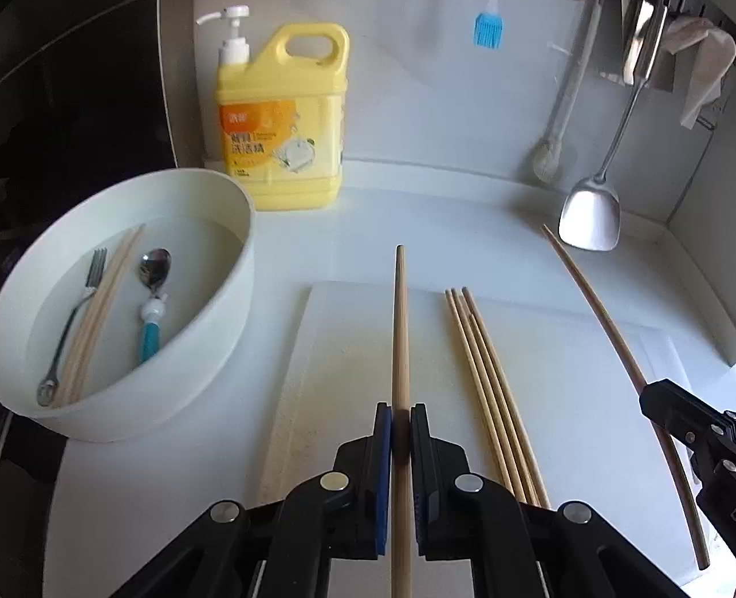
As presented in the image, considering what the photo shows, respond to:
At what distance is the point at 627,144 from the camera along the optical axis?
0.365 metres

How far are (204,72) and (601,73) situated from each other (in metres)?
0.499

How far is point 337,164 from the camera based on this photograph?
378mm

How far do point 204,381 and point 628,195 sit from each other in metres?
0.597

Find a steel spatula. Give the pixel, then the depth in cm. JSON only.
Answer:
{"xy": [593, 218], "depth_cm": 37.0}

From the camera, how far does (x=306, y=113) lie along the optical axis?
0.318 meters

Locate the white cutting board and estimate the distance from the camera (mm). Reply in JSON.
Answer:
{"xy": [584, 390], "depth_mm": 240}

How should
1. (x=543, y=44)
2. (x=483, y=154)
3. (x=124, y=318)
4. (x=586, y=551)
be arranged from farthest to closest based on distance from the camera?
(x=483, y=154), (x=543, y=44), (x=124, y=318), (x=586, y=551)

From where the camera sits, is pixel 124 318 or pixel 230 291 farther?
pixel 124 318

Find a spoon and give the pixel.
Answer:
(153,298)

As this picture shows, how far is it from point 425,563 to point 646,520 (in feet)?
0.569

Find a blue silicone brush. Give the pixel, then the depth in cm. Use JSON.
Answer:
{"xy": [489, 29], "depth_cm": 25.6}

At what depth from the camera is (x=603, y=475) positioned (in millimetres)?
188

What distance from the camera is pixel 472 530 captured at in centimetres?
6.0

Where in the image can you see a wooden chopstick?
(401, 333)

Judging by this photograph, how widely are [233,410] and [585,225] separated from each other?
0.434 m

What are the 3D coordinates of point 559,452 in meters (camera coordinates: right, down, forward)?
(0.134, 0.107, 0.204)

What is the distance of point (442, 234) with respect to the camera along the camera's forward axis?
1.282 feet

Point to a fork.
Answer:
(63,337)

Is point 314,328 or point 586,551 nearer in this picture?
point 586,551

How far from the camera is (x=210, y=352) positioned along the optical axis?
0.701 feet

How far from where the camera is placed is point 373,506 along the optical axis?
6.8cm

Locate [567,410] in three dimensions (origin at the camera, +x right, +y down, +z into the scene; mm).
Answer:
(152, 84, 228)
